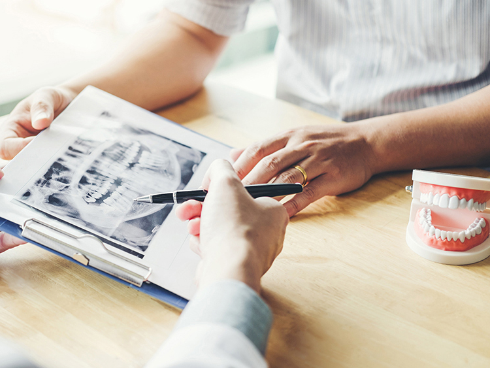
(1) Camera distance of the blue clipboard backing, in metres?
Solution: The depth is 0.444 meters.
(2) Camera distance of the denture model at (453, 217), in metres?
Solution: The depth is 0.492 meters.
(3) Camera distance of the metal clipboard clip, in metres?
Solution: The depth is 0.443 meters.
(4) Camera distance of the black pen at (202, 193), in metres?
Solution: The depth is 0.484 meters.
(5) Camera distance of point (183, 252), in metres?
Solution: The depth is 0.468 meters.
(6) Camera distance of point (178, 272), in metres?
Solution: The depth is 0.450 meters.
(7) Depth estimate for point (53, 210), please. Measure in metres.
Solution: 0.475 meters, roughly.
